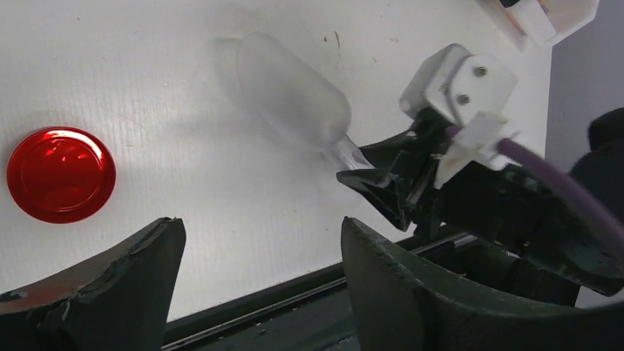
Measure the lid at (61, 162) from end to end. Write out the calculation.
Real span ~ 6.3 cm
Edges: (61, 127), (61, 223)
Span in the image = 223 - 127 = 96 px
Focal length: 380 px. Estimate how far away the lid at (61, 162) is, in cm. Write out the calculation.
Depth = focal length * real span / span in the image = 380 * 6.3 / 96 = 24.9 cm
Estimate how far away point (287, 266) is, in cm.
37.0
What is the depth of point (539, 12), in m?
0.485
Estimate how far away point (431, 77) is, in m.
0.204
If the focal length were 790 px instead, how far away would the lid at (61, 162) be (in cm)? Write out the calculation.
Depth = focal length * real span / span in the image = 790 * 6.3 / 96 = 51.8 cm
